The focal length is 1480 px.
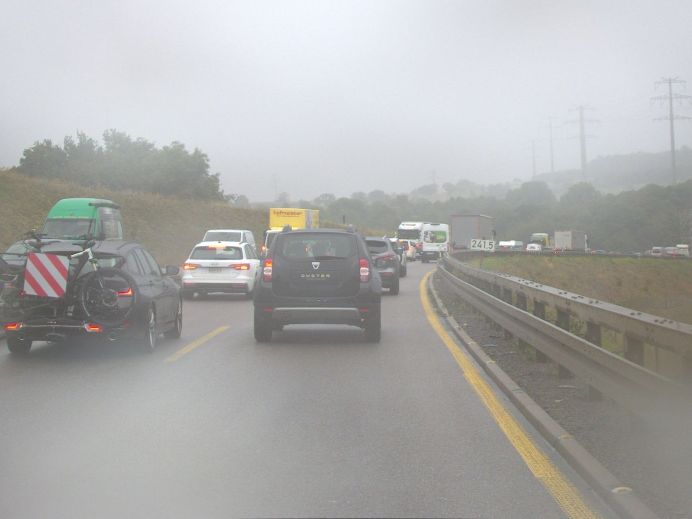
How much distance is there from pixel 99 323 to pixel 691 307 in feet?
36.8

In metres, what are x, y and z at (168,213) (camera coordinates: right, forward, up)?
(-2.06, 17.26, 0.53)

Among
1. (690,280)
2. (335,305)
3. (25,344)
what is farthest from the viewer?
(335,305)

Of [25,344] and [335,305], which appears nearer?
[25,344]

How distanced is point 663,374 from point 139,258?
1121 centimetres

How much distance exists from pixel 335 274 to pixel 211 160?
3.38m

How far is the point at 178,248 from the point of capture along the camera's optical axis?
17.2m

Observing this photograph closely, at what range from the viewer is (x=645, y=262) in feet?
22.1

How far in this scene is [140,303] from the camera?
17.2 meters

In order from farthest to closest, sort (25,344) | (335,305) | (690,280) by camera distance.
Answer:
(335,305), (25,344), (690,280)

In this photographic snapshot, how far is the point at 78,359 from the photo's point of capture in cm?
1705

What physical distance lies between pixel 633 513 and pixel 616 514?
4.3 inches

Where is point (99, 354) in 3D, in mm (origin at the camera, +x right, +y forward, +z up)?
(-2892, 17398, -1111)

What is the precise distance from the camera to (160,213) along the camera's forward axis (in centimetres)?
1718

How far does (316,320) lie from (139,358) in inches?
140

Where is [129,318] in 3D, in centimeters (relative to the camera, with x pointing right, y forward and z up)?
(-255, 1743, -69)

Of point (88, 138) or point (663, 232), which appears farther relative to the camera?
point (88, 138)

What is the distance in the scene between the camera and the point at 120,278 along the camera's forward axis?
56.2ft

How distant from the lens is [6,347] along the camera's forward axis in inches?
666

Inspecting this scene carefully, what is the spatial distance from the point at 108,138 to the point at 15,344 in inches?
101

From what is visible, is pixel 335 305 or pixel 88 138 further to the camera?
pixel 335 305

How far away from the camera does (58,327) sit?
17.0m

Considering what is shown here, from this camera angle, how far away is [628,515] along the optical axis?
6742 mm
